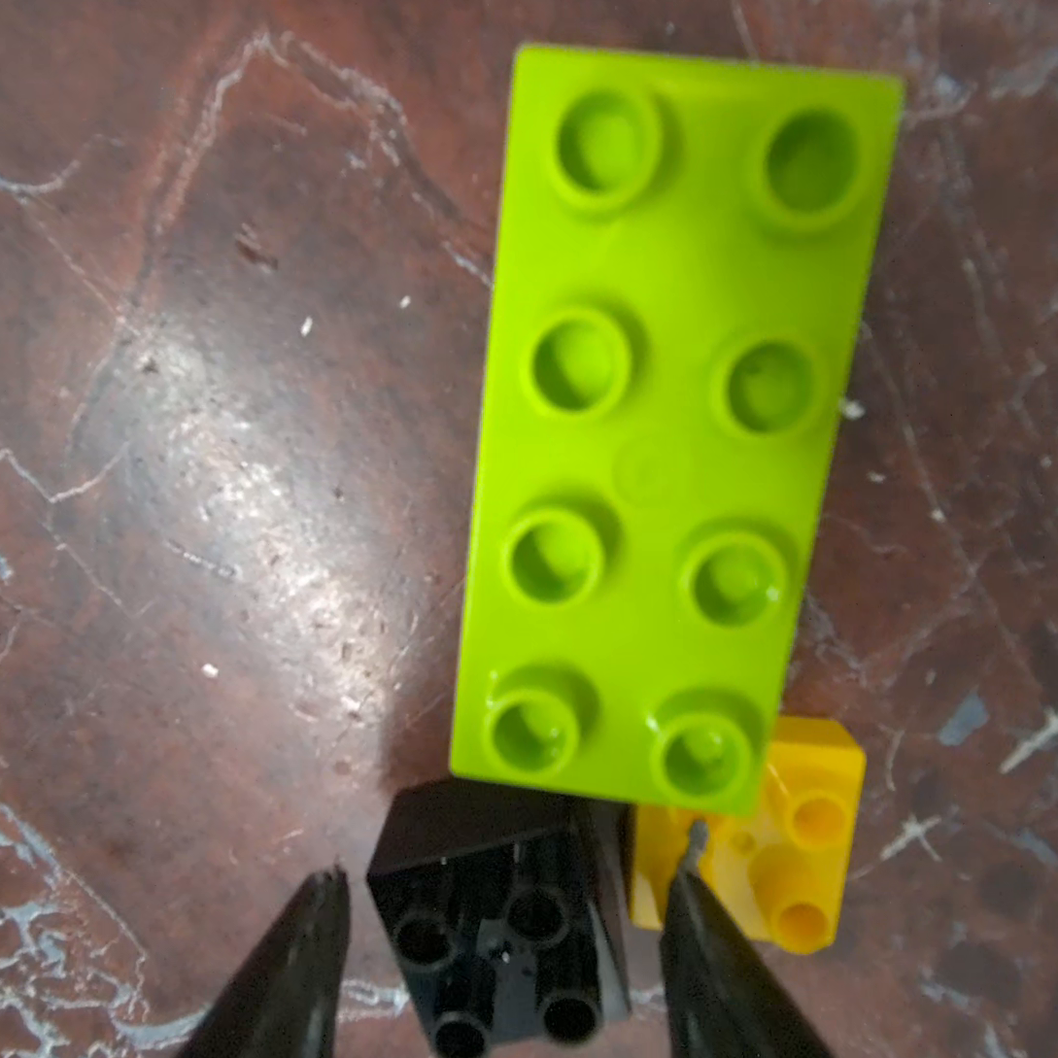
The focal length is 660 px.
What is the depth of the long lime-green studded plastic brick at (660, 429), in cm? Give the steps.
Real size ~ 3.1 cm
Edges: (483, 412), (832, 447)
Apparent size = sqrt((832 - 483)**2 + (447 - 412)**2) = 351 px
Distance = focal length * real size / apparent size = 660 * 3.1 / 351 = 5.8 cm
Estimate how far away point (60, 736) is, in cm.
11.6
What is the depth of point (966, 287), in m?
0.090
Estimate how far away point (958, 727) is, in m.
0.103
